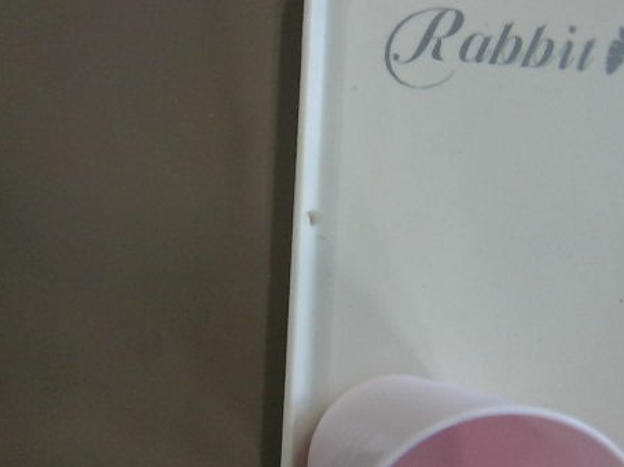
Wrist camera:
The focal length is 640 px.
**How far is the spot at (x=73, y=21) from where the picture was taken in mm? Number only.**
200

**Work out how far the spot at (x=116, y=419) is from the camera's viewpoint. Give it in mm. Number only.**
203

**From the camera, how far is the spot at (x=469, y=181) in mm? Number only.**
219

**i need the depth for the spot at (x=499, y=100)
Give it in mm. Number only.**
221

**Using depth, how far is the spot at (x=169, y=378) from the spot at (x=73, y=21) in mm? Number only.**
119

